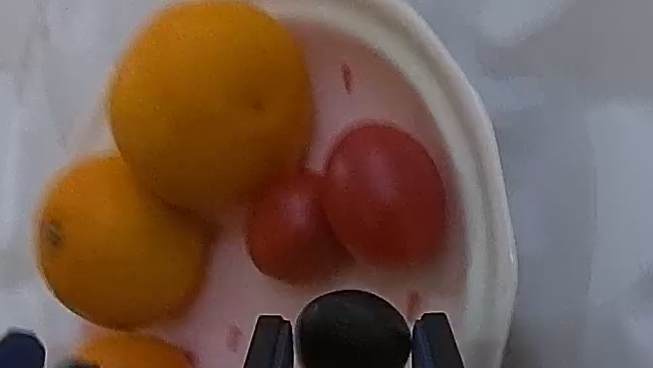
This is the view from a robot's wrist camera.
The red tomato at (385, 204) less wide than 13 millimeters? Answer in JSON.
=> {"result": false}
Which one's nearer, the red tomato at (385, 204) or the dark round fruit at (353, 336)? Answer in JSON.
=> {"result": "dark round fruit"}
